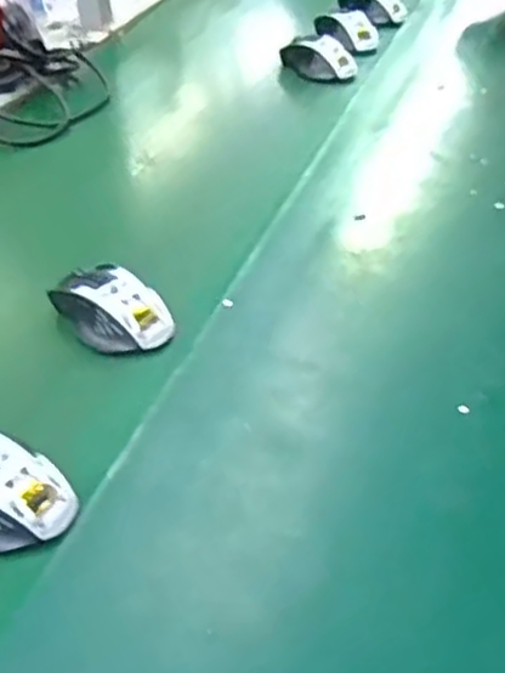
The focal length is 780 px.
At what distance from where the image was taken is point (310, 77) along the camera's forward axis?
110.4 cm

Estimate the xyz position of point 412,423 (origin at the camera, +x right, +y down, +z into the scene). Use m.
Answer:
(0.115, 0.063, 0.565)

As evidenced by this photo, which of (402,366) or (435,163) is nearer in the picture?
(402,366)

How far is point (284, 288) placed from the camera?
698 mm

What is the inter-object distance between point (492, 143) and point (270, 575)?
0.640m

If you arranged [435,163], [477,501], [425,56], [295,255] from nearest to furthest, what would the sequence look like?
[477,501]
[295,255]
[435,163]
[425,56]

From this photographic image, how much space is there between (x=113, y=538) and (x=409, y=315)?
326 millimetres

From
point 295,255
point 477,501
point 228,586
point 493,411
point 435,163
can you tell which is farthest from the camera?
point 435,163

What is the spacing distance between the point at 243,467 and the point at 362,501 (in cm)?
8.3

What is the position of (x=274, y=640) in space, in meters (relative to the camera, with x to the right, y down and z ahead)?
(0.013, 0.175, 0.435)

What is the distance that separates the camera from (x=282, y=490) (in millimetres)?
511

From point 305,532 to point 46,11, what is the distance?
1045 millimetres

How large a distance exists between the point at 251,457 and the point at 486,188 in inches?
18.25

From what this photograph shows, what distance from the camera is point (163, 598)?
1.509ft

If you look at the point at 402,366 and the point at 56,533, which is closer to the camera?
the point at 56,533

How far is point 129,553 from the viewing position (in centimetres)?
48.5

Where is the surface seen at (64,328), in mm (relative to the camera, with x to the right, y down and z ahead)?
(-162, -6, 681)

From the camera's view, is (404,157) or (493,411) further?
(404,157)

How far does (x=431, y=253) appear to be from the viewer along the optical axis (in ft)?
2.480

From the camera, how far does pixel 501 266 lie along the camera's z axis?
743 mm

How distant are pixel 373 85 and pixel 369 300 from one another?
0.485 meters

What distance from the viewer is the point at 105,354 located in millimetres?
643

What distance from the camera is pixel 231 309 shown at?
669 mm
